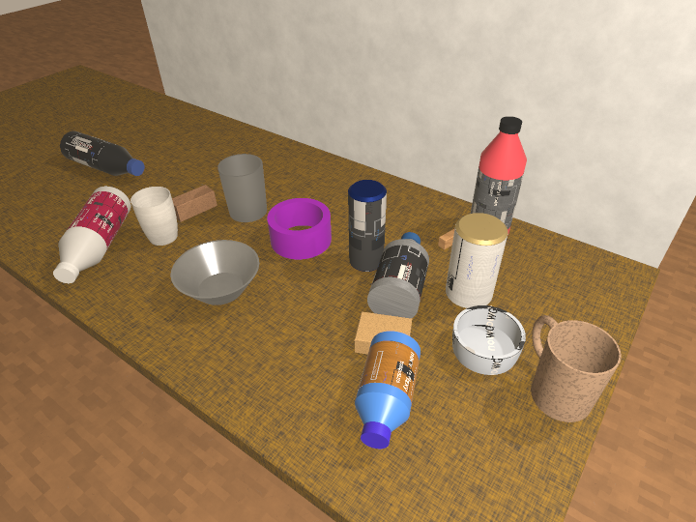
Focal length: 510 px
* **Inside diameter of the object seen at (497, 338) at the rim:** 0.078 m
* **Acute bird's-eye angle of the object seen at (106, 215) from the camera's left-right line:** 89°
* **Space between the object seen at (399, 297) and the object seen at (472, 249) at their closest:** 0.029 m
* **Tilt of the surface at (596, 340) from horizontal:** 89°
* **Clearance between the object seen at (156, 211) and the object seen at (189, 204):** 0.016 m
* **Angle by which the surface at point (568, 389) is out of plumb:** 1°
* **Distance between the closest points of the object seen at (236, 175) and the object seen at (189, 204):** 0.027 m
